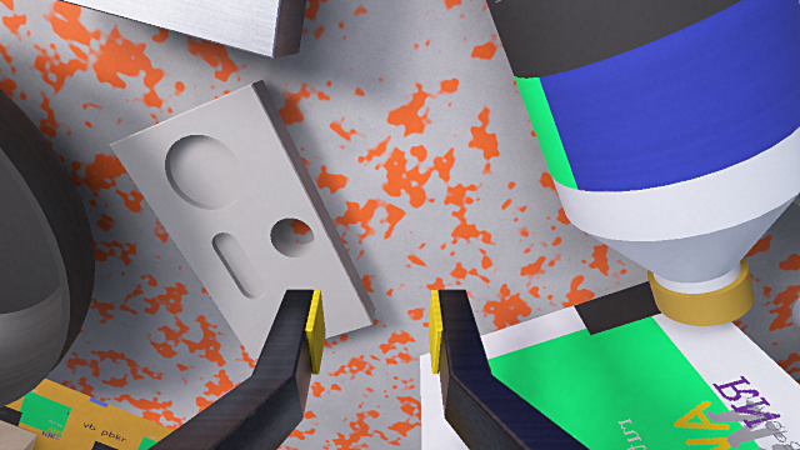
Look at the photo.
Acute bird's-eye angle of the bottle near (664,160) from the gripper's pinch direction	63°
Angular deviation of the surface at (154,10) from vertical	90°
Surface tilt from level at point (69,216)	79°
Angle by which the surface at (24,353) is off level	55°
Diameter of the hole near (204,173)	3 centimeters
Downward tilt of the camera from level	65°
